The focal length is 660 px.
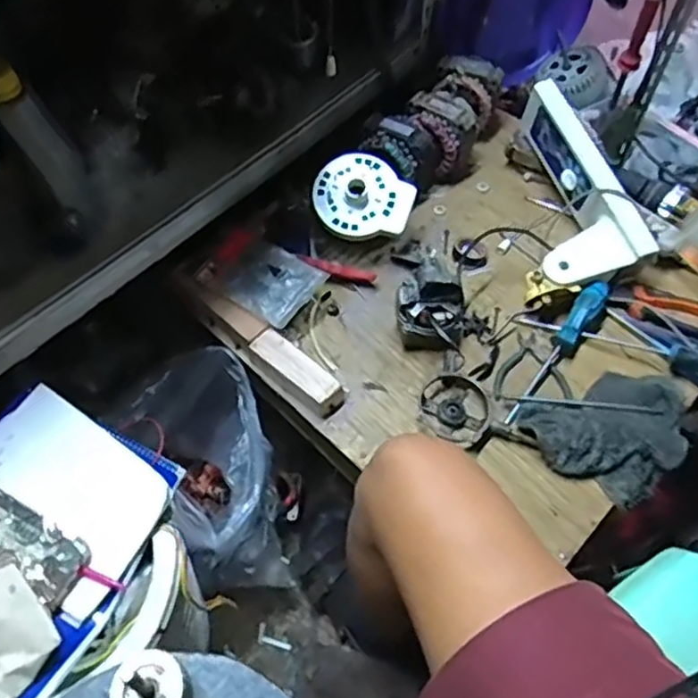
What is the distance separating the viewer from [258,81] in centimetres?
89.0

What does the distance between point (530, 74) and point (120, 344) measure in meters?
0.841

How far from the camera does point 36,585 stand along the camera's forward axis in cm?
63.3

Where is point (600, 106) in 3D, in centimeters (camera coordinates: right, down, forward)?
(42.4, -41.0, 110.6)

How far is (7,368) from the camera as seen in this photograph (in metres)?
0.757

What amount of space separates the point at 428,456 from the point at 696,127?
2.885ft

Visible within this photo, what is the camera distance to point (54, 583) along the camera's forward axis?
2.100ft

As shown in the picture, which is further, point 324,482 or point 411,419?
point 324,482

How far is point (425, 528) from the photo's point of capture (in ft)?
1.717

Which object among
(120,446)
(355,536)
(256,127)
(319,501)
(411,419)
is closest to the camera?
(355,536)

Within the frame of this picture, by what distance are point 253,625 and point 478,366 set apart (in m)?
0.520

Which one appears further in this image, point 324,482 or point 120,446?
point 324,482

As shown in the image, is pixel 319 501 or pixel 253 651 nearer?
pixel 253 651

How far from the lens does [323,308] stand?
876 mm

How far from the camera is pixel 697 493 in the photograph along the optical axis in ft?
3.332

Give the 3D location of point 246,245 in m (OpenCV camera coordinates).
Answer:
(-0.138, -0.140, 0.876)

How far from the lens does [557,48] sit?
1.100m

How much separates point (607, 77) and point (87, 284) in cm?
91.6

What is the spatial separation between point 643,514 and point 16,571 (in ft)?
2.808

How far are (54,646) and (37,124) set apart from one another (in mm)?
541

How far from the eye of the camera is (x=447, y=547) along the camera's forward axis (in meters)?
0.518

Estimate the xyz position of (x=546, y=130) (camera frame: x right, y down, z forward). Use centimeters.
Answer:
(28.4, -31.4, 94.1)

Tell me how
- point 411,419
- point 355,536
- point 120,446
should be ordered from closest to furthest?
point 355,536 < point 120,446 < point 411,419
